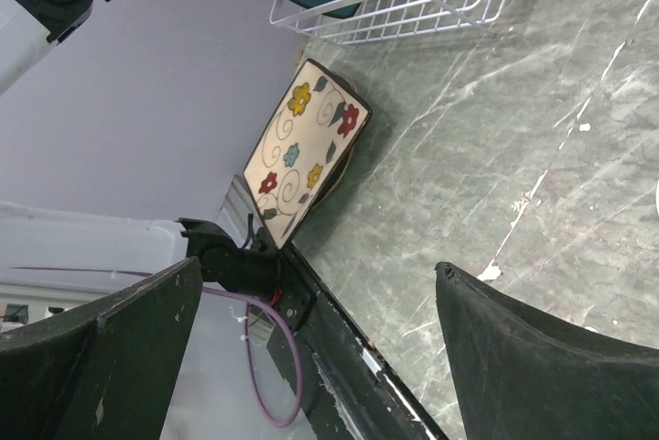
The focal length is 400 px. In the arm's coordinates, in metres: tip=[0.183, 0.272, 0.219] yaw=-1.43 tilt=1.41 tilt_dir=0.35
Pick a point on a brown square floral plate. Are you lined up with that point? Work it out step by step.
Brown square floral plate: at (322, 114)
Where the gripper would land if lowered straight down: (569, 326)
Gap right in the picture ~ -0.221 m
Gap up in the picture ~ 0.297 m
Picture right, in the arm's axes = (cos(yaw), sin(yaw)) = (cos(-1.43), sin(-1.43)) = (0.140, -0.990)
Picture up, in the arm's axes = (-sin(yaw), cos(yaw)) = (0.990, 0.140)
Move = gap right * picture right + gap up * picture up = -0.221 * (0.140, -0.990) + 0.297 * (0.990, 0.140) = (0.263, 0.260) m
Target = tip + move = (0.183, 0.272) + (0.263, 0.260) = (0.446, 0.532) m
Distance to move = sqrt(0.263**2 + 0.260**2) = 0.370 m
Lined up (within 0.02 m)? 0.370 >= 0.02, so no
